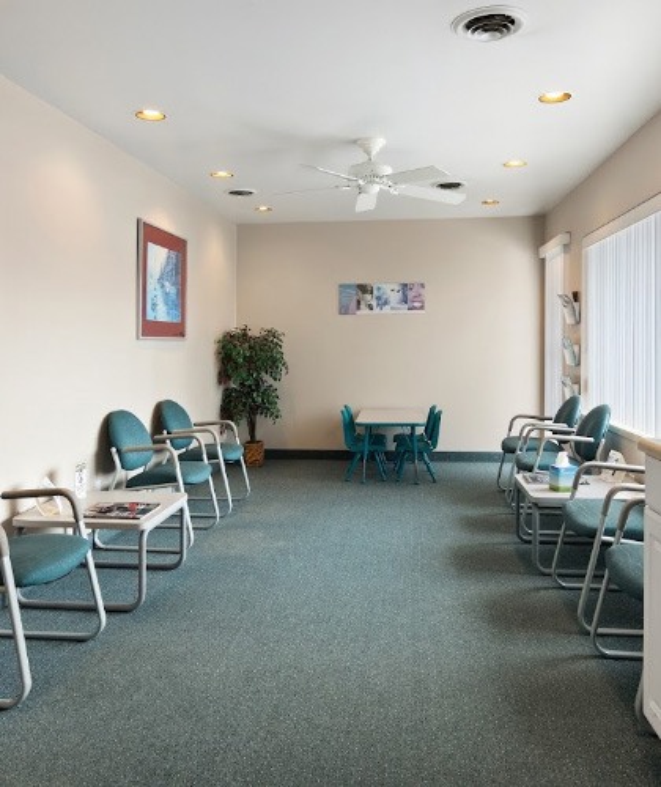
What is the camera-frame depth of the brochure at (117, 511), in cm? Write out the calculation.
Opposite edges: (86, 510), (154, 510)
Physical span across the view ~ 35.5 cm
Span in pixels = 154 - 86 = 68 px
Focal length ~ 680 px
Distance from the camera = focal length * physical span / span in pixels = 680 * 35.5 / 68 = 355.0 cm
